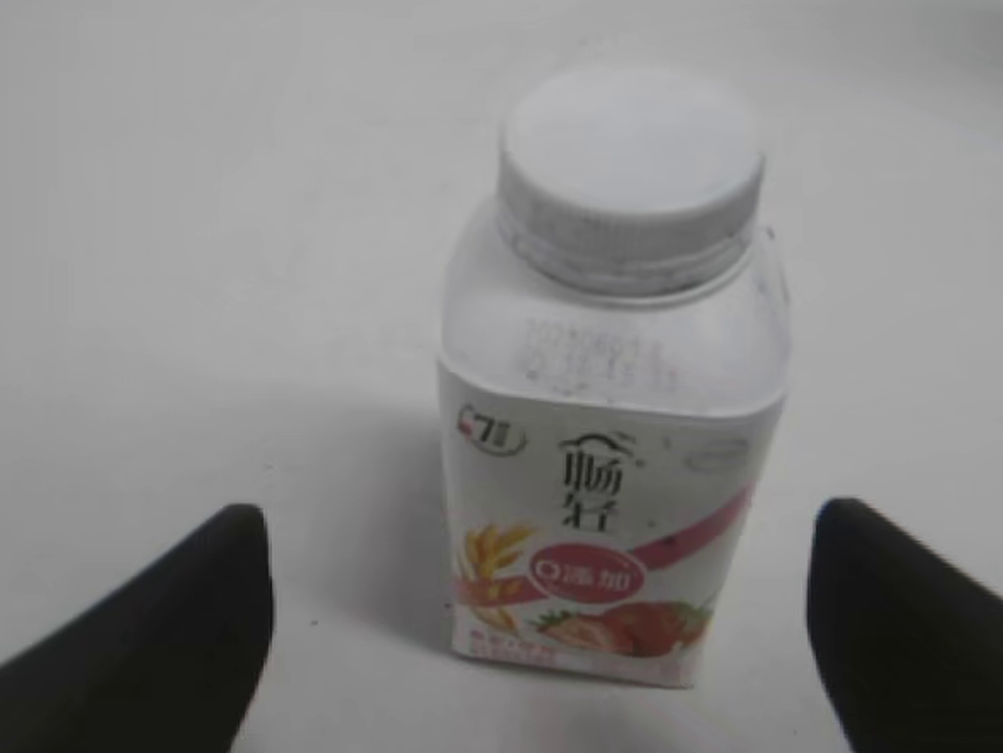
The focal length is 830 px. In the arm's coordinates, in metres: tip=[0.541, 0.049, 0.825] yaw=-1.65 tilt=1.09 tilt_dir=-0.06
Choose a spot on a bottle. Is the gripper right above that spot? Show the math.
Bottle: pixel (611, 481)
Going straight down, the gripper lands at: (547, 717)
Offset right in the picture ≈ 0.010 m
Offset up in the picture ≈ 0.012 m
Picture right, in the arm's axes = (cos(yaw), sin(yaw)) = (cos(-1.65), sin(-1.65)) = (-0.079, -0.997)
Picture up, in the arm's axes = (-sin(yaw), cos(yaw)) = (0.997, -0.079)
Move = offset right · picture right + offset up · picture up = 0.010 · (-0.079, -0.997) + 0.012 · (0.997, -0.079) = (0.011, -0.011) m
Target = tip + move = (0.541, 0.049) + (0.011, -0.011) = (0.552, 0.038) m
Distance to move = √(0.011² + (-0.011)²) = 0.016 m
Lined up (within 0.02 m)? 0.016 < 0.02, so yes
